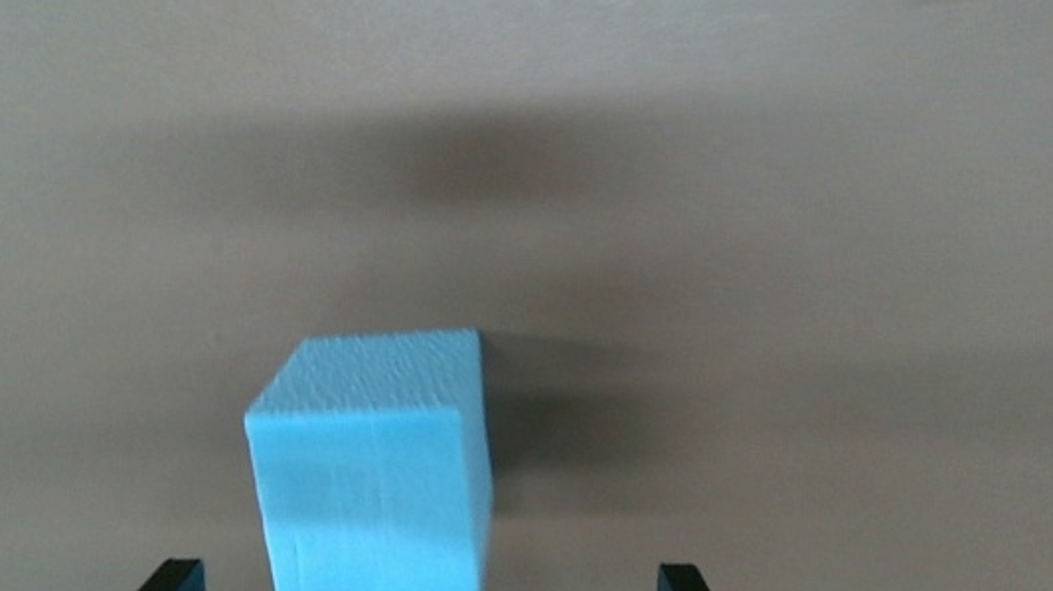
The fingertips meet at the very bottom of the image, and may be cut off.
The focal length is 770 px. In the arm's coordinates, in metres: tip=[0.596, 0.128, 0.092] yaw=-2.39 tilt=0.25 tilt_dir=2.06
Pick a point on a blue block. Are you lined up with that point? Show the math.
Blue block: at (374, 469)
Spot straight below the gripper: (456, 459)
Gap right in the picture ≈ -0.023 m
Gap up in the picture ≈ -0.004 m
Picture right, in the arm's axes = (cos(yaw), sin(yaw)) = (cos(-2.39), sin(-2.39)) = (-0.731, -0.683)
Picture up, in the arm's axes = (-sin(yaw), cos(yaw)) = (0.683, -0.731)
Move = gap right * picture right + gap up * picture up = -0.023 * (-0.731, -0.683) + (-0.004) * (0.683, -0.731) = (0.014, 0.019) m
Goal = tip + move = (0.596, 0.128) + (0.014, 0.019) = (0.610, 0.147) m
Distance to move = sqrt(0.014^2 + 0.019^2) = 0.024 m
Lined up (within 0.02 m)? 0.024 >= 0.02, so no
